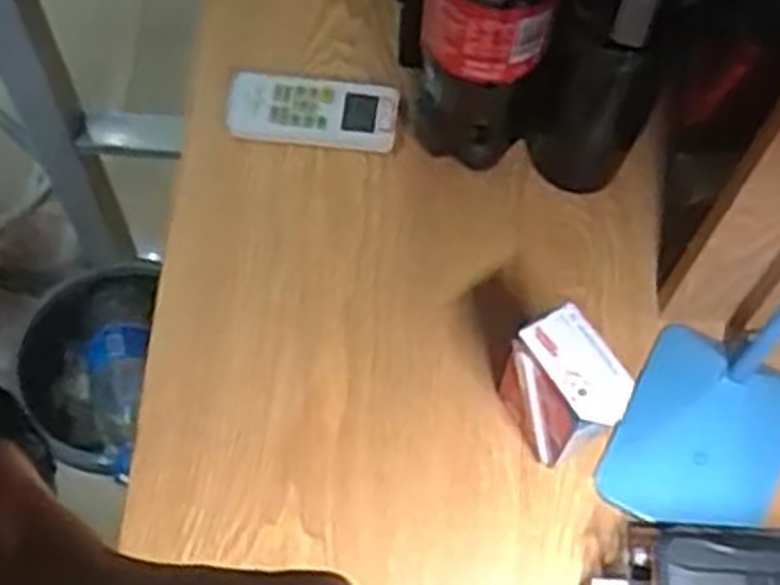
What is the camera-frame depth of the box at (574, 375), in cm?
65.8
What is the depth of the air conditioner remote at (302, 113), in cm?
80.1
